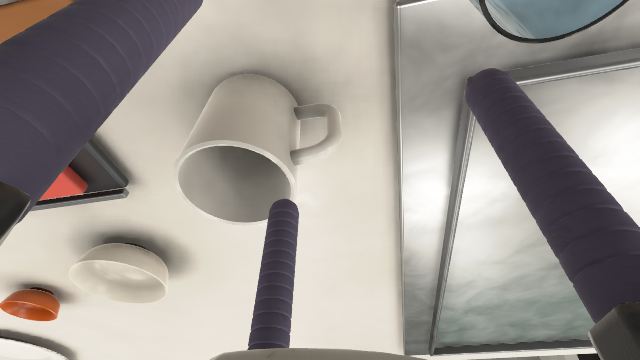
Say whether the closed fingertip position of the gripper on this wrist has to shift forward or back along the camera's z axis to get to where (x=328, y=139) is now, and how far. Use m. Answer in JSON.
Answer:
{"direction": "forward", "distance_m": 0.072}

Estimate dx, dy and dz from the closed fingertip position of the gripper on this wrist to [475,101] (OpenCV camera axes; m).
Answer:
(0.056, 0.003, -0.023)

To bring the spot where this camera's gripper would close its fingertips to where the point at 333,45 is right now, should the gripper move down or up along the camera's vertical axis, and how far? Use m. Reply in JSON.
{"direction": "up", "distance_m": 0.071}

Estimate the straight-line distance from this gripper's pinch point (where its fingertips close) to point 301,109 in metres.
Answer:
0.116

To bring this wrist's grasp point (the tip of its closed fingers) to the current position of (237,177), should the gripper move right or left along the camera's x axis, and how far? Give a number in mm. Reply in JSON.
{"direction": "left", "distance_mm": 72}

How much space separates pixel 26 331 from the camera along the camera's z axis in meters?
0.666

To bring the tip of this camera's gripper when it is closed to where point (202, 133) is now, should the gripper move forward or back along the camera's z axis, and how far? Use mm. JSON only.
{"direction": "forward", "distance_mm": 59}

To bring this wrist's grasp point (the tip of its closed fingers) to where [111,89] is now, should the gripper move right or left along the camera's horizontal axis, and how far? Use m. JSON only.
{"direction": "left", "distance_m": 0.037}

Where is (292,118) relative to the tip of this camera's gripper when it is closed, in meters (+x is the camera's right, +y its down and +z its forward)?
(-0.022, -0.017, 0.106)

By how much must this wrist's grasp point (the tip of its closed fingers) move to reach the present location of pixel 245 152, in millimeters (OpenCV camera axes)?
(-71, 5, 158)

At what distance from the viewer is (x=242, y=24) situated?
227mm

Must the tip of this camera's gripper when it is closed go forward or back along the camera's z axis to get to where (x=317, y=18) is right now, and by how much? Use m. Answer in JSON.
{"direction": "forward", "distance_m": 0.086}

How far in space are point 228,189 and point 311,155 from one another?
0.091m

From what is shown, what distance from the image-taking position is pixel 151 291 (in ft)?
1.505

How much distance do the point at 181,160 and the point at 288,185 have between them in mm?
79

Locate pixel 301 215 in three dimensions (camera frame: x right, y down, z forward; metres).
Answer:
(-0.023, 0.043, 0.382)

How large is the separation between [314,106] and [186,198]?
0.117m

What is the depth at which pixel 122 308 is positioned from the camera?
1.901 feet

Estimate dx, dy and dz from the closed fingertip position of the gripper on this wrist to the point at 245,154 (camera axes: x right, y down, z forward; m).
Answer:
(-0.070, 0.007, 0.156)

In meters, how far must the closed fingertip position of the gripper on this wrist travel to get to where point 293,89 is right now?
0.136
